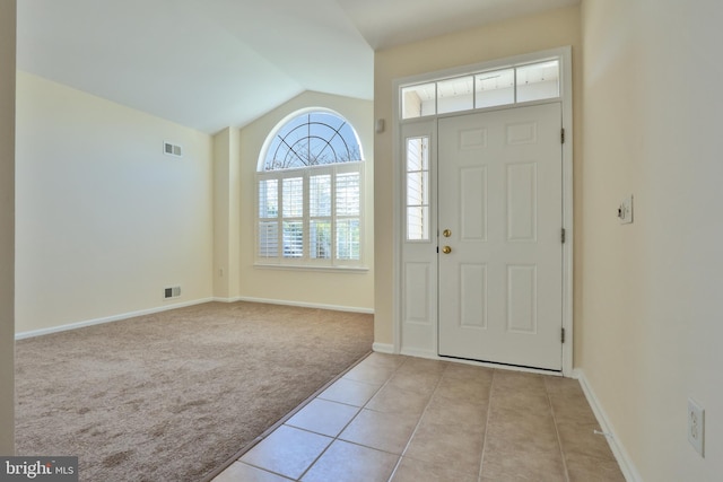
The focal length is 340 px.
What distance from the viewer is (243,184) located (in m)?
5.83

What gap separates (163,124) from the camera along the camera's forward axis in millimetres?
4984

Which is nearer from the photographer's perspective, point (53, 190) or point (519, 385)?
point (519, 385)

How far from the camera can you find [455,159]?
288 cm

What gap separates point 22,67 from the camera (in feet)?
11.5

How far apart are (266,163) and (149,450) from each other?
4771 millimetres

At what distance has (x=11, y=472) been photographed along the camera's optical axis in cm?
114

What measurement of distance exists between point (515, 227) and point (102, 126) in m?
4.95

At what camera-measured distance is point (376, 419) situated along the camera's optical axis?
196cm

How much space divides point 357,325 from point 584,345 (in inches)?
95.5

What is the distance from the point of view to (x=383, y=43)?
3.07 metres

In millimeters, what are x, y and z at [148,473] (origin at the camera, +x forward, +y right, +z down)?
(1490, -938, 1025)

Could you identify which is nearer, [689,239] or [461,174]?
[689,239]

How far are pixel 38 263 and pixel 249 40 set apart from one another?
3.38 meters

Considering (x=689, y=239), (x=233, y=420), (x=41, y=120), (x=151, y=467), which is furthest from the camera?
(x=41, y=120)

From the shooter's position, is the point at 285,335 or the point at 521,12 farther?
the point at 285,335

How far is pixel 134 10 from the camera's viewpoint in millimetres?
3223

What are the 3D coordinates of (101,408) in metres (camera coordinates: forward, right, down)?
(2.10, -1.61, 1.04)

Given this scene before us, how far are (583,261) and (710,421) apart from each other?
1730mm

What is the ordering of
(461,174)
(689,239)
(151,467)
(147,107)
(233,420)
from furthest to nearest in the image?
(147,107)
(461,174)
(233,420)
(151,467)
(689,239)

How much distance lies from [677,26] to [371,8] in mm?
2115

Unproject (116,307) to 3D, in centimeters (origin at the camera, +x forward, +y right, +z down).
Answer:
(445, -321, 88)

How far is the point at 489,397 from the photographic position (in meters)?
2.23
